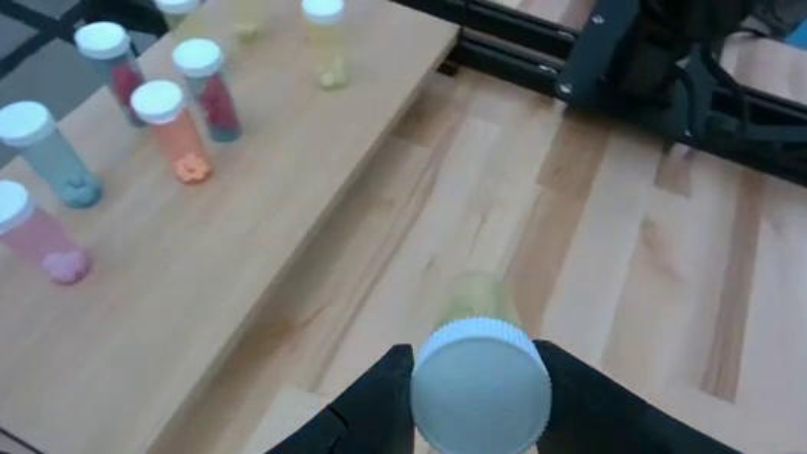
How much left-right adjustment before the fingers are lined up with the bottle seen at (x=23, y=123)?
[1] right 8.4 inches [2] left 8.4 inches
[2] left 8.4 inches
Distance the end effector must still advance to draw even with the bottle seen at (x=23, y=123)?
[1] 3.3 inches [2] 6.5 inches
[2] 6.5 inches
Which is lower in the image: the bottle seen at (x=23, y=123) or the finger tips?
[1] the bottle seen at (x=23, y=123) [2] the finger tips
[2] the finger tips
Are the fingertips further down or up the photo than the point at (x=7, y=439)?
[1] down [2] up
[2] up
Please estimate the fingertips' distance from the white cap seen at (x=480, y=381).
0.8 inches
